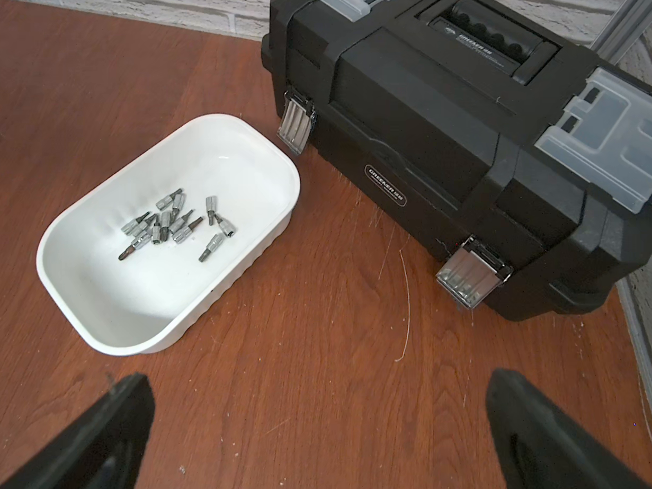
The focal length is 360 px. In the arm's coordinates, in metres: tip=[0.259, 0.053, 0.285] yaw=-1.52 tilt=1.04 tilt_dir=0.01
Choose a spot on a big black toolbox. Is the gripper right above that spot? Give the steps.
Big black toolbox: at (521, 153)
Where the gripper would land: (303, 428)
Gap right in the picture ≈ 0.158 m
Gap up in the picture ≈ 0.164 m
Picture right, in the arm's axes = (cos(yaw), sin(yaw)) = (cos(-1.52), sin(-1.52)) = (0.051, -0.999)
Picture up, in the arm's axes = (-sin(yaw), cos(yaw)) = (0.999, 0.051)
Move = gap right * picture right + gap up * picture up = 0.158 * (0.051, -0.999) + 0.164 * (0.999, 0.051) = (0.172, -0.149) m
New position = tip + move = (0.259, 0.053) + (0.172, -0.149) = (0.431, -0.096) m
Length of the move = sqrt(0.172^2 + (-0.149)^2) = 0.228 m
Lined up (within 0.02 m)? 0.228 >= 0.02, so no
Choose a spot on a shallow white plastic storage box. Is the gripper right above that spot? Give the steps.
Shallow white plastic storage box: at (133, 301)
Where the gripper would land: (303, 428)
Gap right in the picture ≈ -0.182 m
Gap up in the picture ≈ 0.103 m
Picture right, in the arm's axes = (cos(yaw), sin(yaw)) = (cos(-1.52), sin(-1.52)) = (0.051, -0.999)
Picture up, in the arm's axes = (-sin(yaw), cos(yaw)) = (0.999, 0.051)
Move = gap right * picture right + gap up * picture up = -0.182 * (0.051, -0.999) + 0.103 * (0.999, 0.051) = (0.094, 0.187) m
New position = tip + move = (0.259, 0.053) + (0.094, 0.187) = (0.353, 0.240) m
Length of the move = sqrt(0.094^2 + 0.187^2) = 0.209 m
Lined up (within 0.02 m)? 0.209 >= 0.02, so no
